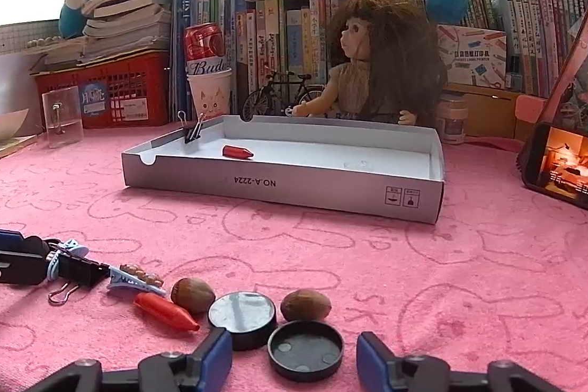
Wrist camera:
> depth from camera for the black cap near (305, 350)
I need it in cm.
17.3 centimetres.
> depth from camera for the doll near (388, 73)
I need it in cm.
47.8 centimetres.
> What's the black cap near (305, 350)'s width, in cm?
3.3 centimetres.
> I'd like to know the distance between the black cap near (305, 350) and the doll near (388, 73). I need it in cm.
42.5 centimetres.
